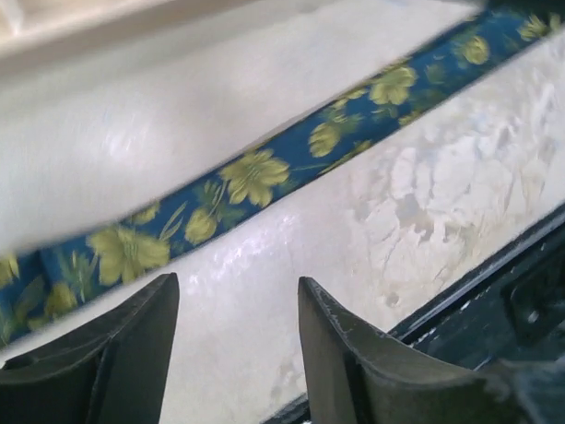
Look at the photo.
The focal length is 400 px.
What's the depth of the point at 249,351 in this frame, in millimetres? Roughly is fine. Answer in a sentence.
It's 281 millimeters away.
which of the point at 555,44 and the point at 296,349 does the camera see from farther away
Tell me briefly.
the point at 555,44
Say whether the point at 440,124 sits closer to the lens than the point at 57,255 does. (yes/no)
no
